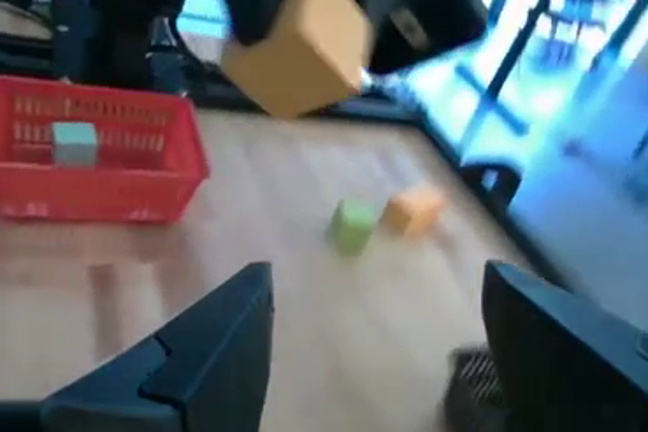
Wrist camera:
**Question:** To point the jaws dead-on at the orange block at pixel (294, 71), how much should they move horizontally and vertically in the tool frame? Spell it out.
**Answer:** Two centimetres left, three centimetres up

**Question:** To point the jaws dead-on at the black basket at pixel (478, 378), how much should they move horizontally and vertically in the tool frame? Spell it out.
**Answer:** Nine centimetres right, twenty centimetres down

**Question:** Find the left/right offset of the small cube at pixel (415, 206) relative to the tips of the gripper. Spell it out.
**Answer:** Seven centimetres right

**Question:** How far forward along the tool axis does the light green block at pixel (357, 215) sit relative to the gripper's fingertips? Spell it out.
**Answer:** Thirty-six centimetres

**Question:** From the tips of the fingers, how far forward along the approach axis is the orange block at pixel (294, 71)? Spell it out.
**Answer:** Eight centimetres

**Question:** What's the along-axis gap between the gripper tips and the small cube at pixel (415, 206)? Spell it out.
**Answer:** Forty centimetres

